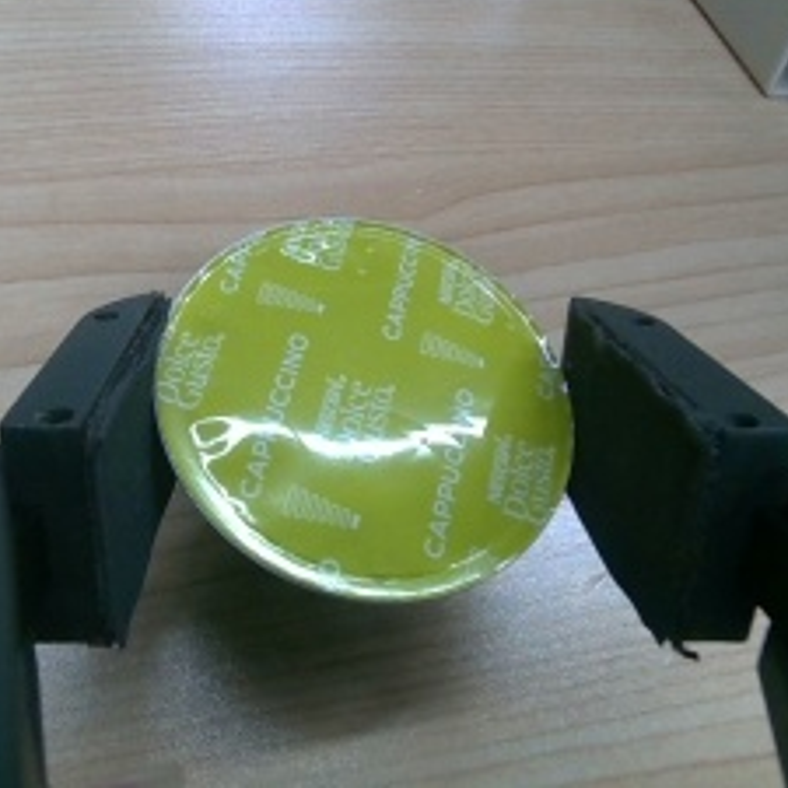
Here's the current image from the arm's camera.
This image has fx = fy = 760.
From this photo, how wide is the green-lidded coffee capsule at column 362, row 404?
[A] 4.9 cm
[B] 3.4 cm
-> [A] 4.9 cm
